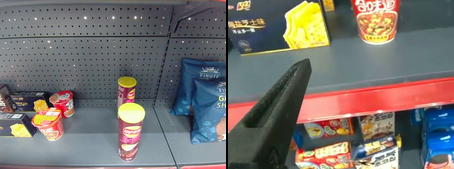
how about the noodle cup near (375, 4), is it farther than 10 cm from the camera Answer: Yes
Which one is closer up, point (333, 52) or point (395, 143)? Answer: Point (333, 52) is closest.
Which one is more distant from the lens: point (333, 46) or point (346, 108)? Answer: My answer is point (333, 46).
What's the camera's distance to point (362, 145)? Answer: I'd say 51.0 cm.
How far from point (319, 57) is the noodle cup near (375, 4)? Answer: Best guess: 12.5 cm.
